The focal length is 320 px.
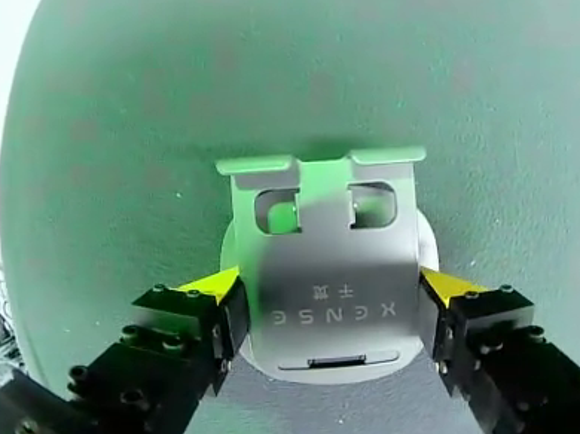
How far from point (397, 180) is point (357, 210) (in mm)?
17

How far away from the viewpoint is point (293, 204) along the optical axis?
0.103m

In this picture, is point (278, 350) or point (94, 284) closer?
point (278, 350)

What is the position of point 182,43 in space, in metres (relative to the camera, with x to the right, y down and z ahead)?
(-0.050, -0.072, 0.116)

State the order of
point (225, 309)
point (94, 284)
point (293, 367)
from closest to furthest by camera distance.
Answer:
point (225, 309), point (293, 367), point (94, 284)

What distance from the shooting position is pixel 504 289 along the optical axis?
0.074 metres

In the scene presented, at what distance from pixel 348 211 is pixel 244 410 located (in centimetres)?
10.9

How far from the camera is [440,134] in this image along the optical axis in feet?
0.361

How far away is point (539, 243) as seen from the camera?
0.110 m

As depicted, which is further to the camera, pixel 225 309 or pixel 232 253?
pixel 232 253

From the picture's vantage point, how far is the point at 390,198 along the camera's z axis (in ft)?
0.328

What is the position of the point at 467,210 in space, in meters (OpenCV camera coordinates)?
(0.070, 0.000, 0.112)

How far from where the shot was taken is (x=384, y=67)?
109 mm

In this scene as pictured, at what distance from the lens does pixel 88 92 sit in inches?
4.79

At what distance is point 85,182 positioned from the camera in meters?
0.125

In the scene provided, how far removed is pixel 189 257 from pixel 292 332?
0.165 feet

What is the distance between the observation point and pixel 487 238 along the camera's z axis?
0.112m

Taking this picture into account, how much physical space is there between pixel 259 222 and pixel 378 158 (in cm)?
4.3

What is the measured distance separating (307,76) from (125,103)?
0.082m

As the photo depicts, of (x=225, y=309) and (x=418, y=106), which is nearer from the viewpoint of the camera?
(x=225, y=309)

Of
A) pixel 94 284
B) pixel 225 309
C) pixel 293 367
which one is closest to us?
pixel 225 309

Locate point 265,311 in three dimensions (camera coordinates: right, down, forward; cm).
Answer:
(-0.9, 3.2, 10.4)

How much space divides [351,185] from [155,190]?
0.079 metres
